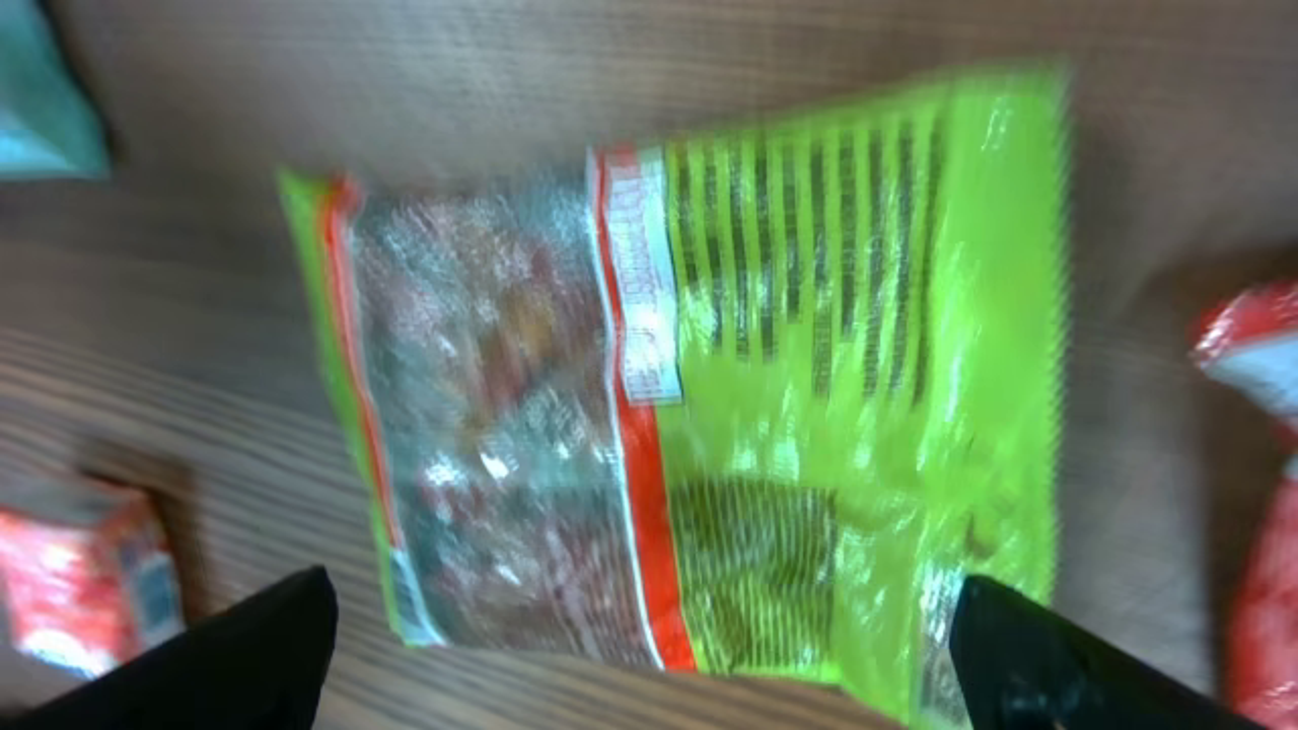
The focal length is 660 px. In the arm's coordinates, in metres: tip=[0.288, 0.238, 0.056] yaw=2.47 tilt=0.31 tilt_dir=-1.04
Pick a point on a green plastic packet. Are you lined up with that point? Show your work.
Green plastic packet: pixel (822, 323)
Spot straight below the gripper: (716, 447)
Error right in the image ≈ 0.020 m
Error up in the image ≈ 0.030 m
Image right, in the arm's axes = (cos(yaw), sin(yaw)) = (cos(2.47), sin(2.47)) = (-0.783, 0.622)
Image up, in the arm's axes = (-sin(yaw), cos(yaw)) = (-0.622, -0.783)
Move = error right × image right + error up × image up = 0.020 × (-0.783, 0.622) + 0.030 × (-0.622, -0.783) = (-0.034, -0.011) m
Goal = tip + move = (0.288, 0.238) + (-0.034, -0.011) = (0.254, 0.227) m
Length of the move = √((-0.034)² + (-0.011)²) = 0.036 m
Lined up (within 0.02 m)? 0.036 ≥ 0.02, so no
